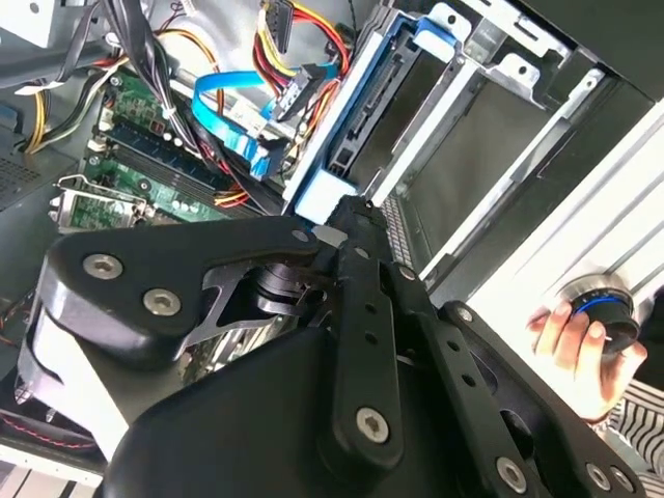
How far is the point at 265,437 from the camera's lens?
0.199 ft

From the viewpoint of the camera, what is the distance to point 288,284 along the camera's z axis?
0.109 meters

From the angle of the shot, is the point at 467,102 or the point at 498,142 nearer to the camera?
the point at 498,142

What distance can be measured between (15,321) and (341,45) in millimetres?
367

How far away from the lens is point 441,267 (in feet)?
0.667

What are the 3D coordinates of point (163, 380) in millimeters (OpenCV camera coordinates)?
(-28, 22, 68)

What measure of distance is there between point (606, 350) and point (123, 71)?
0.490 meters

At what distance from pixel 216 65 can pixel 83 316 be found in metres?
0.275

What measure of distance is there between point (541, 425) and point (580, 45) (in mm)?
133

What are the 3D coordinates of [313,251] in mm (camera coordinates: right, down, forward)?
(-4, 1, 113)

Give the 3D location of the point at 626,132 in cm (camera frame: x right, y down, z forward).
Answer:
(11.7, -4.5, 16.1)

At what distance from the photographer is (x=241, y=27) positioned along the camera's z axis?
30.3cm

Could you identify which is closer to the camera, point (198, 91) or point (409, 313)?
point (409, 313)

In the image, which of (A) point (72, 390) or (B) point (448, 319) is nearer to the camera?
(A) point (72, 390)

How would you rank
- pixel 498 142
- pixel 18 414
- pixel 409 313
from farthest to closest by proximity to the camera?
pixel 18 414
pixel 498 142
pixel 409 313

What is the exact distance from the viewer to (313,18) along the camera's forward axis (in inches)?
7.90

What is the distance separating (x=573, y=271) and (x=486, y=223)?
279mm

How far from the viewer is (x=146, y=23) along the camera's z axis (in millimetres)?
219

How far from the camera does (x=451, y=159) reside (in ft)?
0.981

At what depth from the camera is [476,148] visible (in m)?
0.266

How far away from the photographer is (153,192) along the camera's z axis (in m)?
0.356

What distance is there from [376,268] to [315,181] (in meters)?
0.092

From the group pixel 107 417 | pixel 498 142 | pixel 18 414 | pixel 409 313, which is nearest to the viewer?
pixel 107 417
